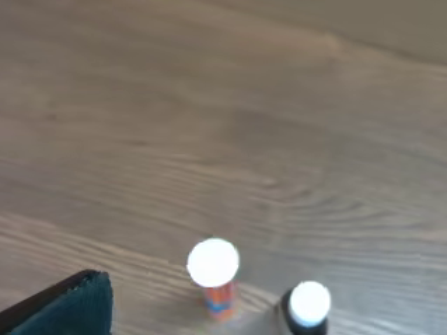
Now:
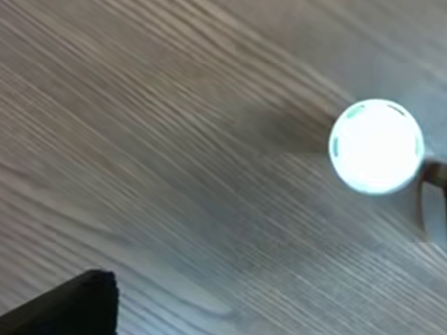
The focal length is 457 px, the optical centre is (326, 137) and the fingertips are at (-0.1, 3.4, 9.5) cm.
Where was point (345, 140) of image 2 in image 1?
[193, 262]
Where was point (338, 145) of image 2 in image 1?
[189, 266]
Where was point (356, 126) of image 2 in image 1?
[199, 253]
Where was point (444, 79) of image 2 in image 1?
[272, 249]
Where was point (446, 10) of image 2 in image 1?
[263, 209]
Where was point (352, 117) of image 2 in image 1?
[198, 250]
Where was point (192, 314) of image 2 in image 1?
out of view
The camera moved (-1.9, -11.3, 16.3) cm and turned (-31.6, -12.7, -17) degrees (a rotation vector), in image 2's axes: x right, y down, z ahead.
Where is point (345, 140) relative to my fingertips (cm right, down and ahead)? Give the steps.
Same point in image 1: (193, 262)
Lens distortion: small
Corrected for the turn = (193, 262) rotated by (31.6, 12.7, 17) degrees = (305, -23)
Parallax in y = -23 − 140 = -163 px
Pixels from centre = -23 − 137 = -160 px
Depth = (focal length × move down − pixels from centre × move ahead) / parallax = (457 × (-11.3) − (-160) × 16.3) / (-163) = (-5164.1 − (-2608)) / (-163) = -2556.1 / (-163) = 15.7 cm
Right of the camera = (x − centre x) × depth / focal length = (345 − 326) × 15.7 / 457 = 0.7 cm
Down from the camera = (y − centre y) × depth / focal length = (140 − 137) × 15.7 / 457 = 0.1 cm
From the fingertips = (right, down, depth) − fingertips = (0.7, 0.1, 15.7) − (-0.1, 3.4, 9.5) = (0.8, -3.3, 6.2) cm
Is that point where the fingertips would close? no
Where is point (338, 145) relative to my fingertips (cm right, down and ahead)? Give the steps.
Same point in image 1: (189, 266)
Lens distortion: small
Corrected for the turn = (189, 266) rotated by (31.6, 12.7, 17) degrees = (301, -20)
Parallax in y = -20 − 145 = -165 px
Pixels from centre = -20 − 137 = -157 px
Depth = (focal length × move down − pixels from centre × move ahead) / parallax = (457 × (-11.3) − (-157) × 16.3) / (-165) = (-5164.1 − (-2559.1)) / (-165) = -2605 / (-165) = 15.8 cm
Right of the camera = (x − centre x) × depth / focal length = (338 − 326) × 15.8 / 457 = 0.4 cm
Down from the camera = (y − centre y) × depth / focal length = (145 − 137) × 15.8 / 457 = 0.3 cm
From the fingertips = (right, down, depth) − fingertips = (0.4, 0.3, 15.8) − (-0.1, 3.4, 9.5) = (0.5, -3.1, 6.3) cm
Is that point where the fingertips would close? no
